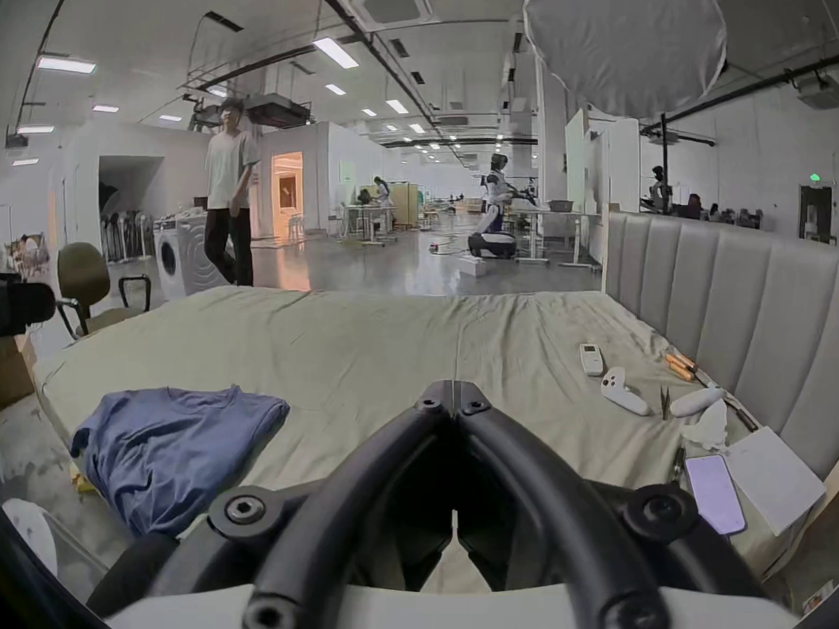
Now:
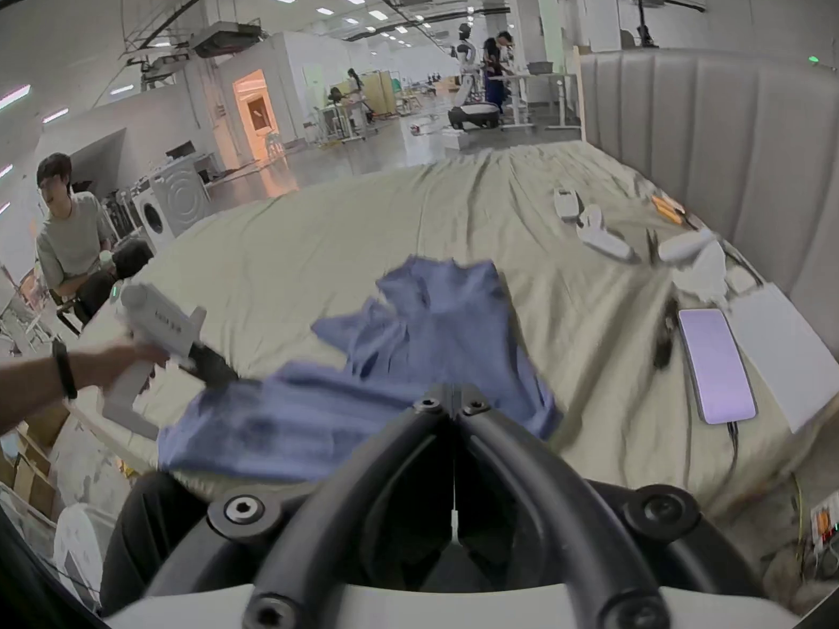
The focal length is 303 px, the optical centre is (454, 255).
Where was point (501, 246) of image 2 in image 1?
[534, 396]
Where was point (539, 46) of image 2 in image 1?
[561, 183]
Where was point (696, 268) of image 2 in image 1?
[701, 421]
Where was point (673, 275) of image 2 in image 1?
[682, 427]
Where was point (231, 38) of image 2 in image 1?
[281, 112]
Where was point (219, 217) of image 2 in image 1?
[242, 292]
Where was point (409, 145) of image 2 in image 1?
[426, 261]
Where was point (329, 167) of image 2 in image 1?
[346, 266]
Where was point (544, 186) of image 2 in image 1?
[570, 339]
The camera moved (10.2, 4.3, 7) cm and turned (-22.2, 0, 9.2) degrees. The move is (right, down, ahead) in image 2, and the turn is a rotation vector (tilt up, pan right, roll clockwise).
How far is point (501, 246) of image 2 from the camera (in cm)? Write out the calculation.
In image 1: (534, 396)
Lens distortion: too large to triangulate
Depth ≈ 55.1 cm
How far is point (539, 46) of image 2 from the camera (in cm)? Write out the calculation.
In image 1: (561, 183)
Lens distortion: too large to triangulate
Depth ≈ 437.1 cm
